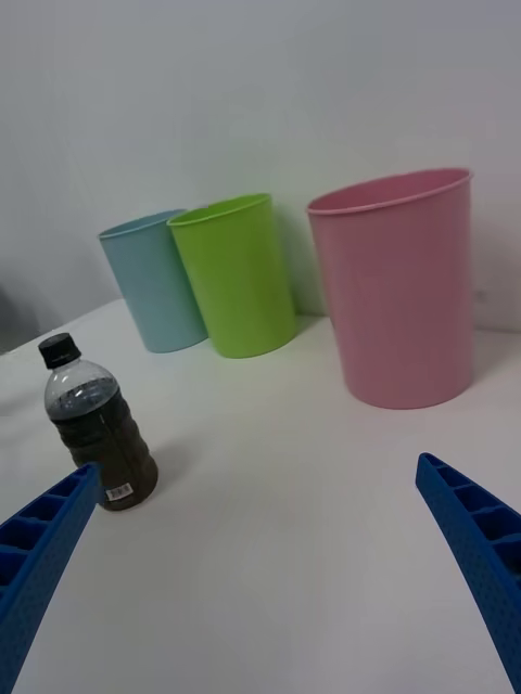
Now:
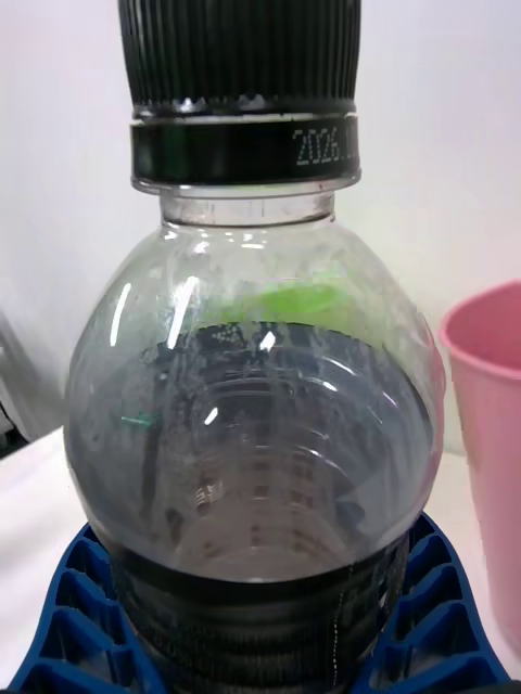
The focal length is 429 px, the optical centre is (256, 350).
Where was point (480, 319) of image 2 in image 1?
[335, 207]
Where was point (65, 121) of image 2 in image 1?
[52, 67]
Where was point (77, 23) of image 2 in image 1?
out of view
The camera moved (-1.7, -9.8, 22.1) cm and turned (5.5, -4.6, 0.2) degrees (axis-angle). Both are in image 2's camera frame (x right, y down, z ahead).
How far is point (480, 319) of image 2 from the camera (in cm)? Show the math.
Match in image 1: (335, 207)
Lens distortion: small
Corrected for the turn = (335, 207) rotated by (-5.5, 4.6, -0.2) degrees = (368, 249)
Disparity in x = 368 - 480 = -112 px
Pixels from centre = 368 - 256 = 112 px
Depth = (focal length * move right - pixels from centre * move ahead) / disparity = (429 * (-1.7) - 112 * 22.1) / (-112) = (-729.3 - 2475.2) / (-112) = -3204.5 / (-112) = 28.6 cm
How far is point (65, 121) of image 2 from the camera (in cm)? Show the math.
Match in image 1: (52, 67)
Lens distortion: too large to triangulate
Estimated depth ~ 75.4 cm
